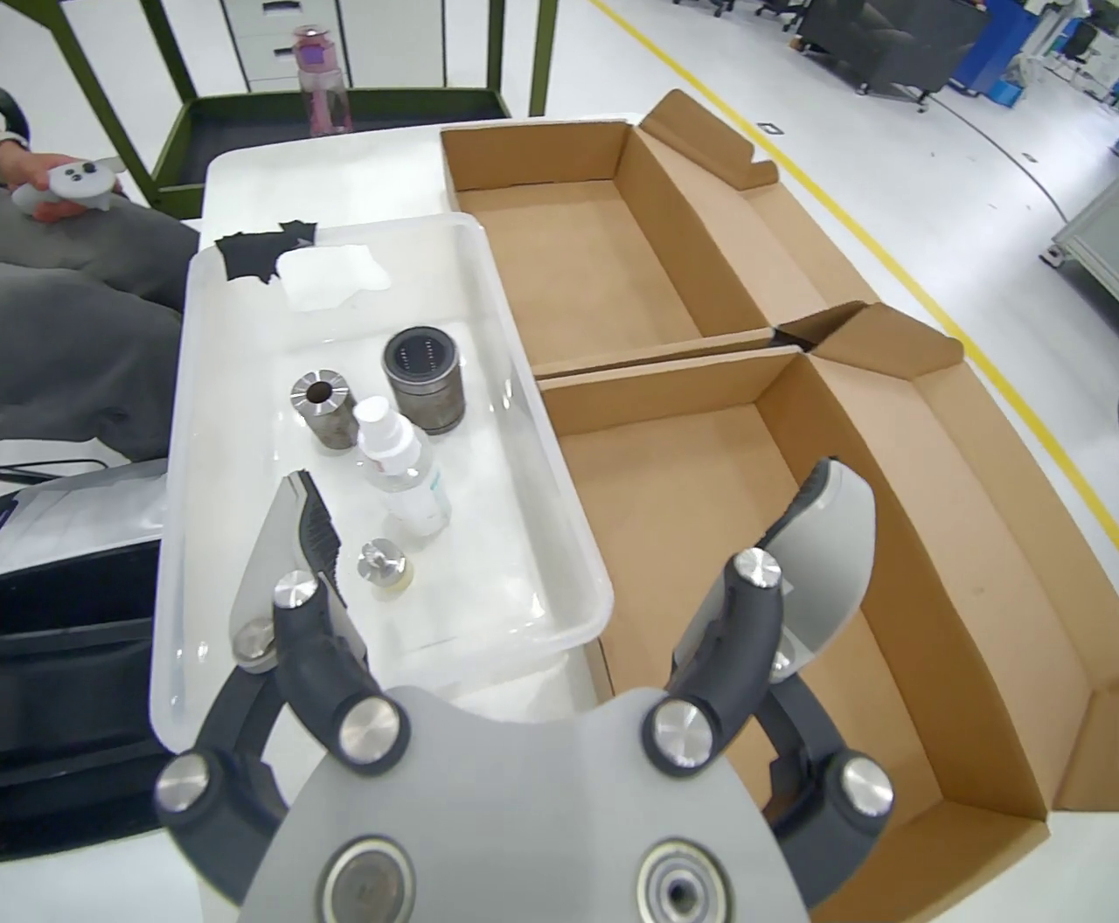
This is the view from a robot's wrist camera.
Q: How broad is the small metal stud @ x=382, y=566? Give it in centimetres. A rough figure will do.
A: 3
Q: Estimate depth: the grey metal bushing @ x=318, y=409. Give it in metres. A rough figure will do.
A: 0.28
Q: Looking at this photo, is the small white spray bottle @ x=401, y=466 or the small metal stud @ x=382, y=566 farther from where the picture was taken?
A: small metal stud
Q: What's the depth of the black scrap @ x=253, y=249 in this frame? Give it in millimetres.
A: 279
